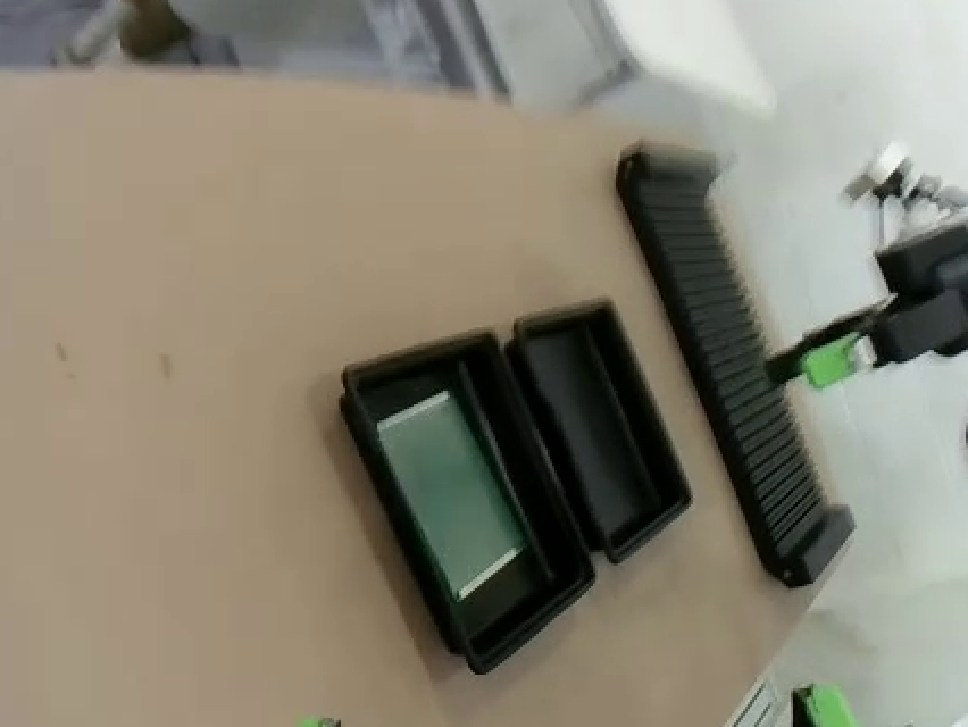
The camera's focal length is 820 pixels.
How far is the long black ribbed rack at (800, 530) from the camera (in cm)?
85.6
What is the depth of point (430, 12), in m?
2.229
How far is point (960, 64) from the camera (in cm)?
156.7
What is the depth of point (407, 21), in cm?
214.2
